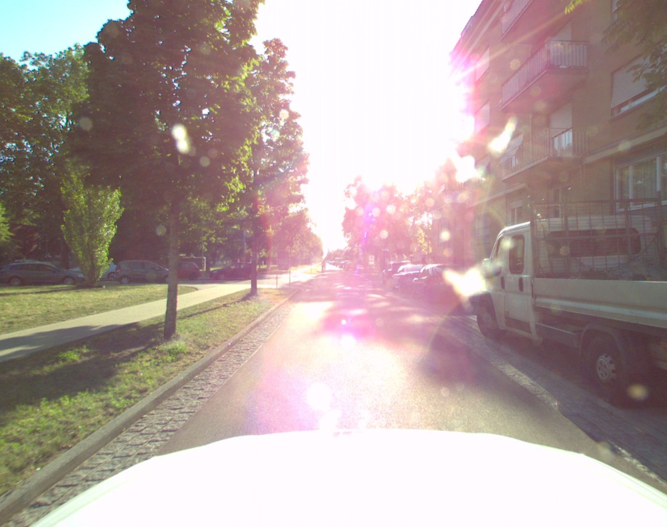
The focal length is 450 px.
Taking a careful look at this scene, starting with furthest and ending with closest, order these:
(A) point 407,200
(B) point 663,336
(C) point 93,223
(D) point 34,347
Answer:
(A) point 407,200
(C) point 93,223
(D) point 34,347
(B) point 663,336

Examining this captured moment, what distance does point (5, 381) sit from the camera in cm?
584

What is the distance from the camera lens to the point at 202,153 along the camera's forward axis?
23.4ft

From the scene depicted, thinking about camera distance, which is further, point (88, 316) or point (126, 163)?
point (88, 316)

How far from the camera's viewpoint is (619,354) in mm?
4469

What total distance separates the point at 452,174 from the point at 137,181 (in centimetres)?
2581

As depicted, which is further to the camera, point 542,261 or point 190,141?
point 190,141

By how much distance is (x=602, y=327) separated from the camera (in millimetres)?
4748

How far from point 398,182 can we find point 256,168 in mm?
43876

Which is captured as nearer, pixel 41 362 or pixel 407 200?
pixel 41 362

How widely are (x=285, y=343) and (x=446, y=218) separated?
972 inches

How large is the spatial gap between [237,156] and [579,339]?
595 centimetres

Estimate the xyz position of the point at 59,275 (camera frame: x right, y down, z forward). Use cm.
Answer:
(-1625, 69, 2787)

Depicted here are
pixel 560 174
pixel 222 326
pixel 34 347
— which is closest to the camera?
pixel 34 347

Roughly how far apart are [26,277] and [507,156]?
2714 centimetres

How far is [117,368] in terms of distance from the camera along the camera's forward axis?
6405 millimetres

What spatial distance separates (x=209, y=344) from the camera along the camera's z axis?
7947mm

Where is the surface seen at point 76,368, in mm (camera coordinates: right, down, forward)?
(-3538, 1438, 6469)

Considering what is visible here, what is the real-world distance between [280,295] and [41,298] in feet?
27.1

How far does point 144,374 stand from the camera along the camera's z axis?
6081 millimetres

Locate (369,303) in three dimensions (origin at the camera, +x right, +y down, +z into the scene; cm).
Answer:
(132, 139, 1568)

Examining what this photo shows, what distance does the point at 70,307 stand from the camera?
13733 millimetres

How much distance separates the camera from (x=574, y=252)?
664 cm
